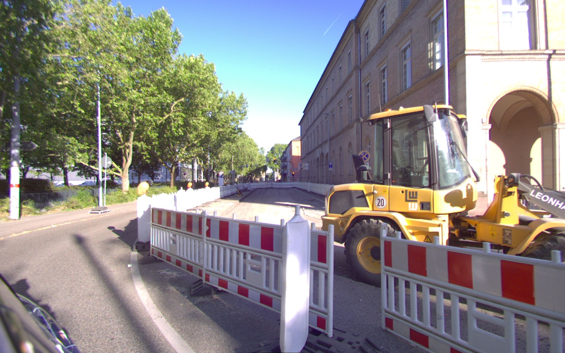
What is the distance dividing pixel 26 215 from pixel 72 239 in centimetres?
781

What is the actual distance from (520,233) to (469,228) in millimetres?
719

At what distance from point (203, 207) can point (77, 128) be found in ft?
59.1

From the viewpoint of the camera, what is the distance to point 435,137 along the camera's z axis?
13.6 ft

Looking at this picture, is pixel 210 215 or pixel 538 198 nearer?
pixel 538 198

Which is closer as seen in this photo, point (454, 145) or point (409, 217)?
point (454, 145)

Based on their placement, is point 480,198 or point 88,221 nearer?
point 480,198

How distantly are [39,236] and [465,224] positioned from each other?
11167 mm

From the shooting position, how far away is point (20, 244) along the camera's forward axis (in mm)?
7643

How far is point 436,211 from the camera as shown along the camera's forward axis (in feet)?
13.7

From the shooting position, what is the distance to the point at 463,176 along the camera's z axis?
165 inches

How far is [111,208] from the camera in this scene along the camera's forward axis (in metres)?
18.3

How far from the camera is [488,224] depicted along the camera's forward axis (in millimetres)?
3956

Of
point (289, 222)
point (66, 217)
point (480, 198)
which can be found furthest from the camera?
point (66, 217)

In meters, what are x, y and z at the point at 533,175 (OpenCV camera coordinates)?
(3.20, 0.00, 3.68)

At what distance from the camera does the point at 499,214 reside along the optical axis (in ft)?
13.1

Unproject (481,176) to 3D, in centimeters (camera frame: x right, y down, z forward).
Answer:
(300, 2, 434)

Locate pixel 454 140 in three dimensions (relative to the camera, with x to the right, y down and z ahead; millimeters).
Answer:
(2532, -493, 4210)

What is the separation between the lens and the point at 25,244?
7.61 meters

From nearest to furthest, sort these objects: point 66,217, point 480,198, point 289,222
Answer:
point 480,198, point 289,222, point 66,217

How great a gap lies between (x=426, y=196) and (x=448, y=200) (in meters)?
0.28

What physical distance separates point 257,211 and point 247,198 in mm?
14853

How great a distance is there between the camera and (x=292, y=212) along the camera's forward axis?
16.0 meters
